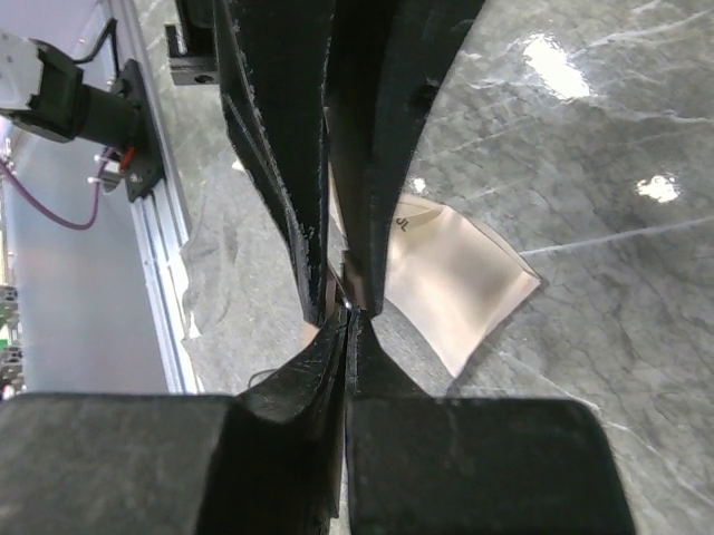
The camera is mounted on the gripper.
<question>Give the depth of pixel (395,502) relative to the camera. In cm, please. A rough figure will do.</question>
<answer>3</answer>
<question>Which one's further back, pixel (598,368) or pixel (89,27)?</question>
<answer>pixel (89,27)</answer>
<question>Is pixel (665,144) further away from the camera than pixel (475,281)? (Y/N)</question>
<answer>N.</answer>
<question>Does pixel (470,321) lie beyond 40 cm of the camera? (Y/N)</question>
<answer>N.</answer>
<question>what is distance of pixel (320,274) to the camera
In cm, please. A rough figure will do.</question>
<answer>14</answer>
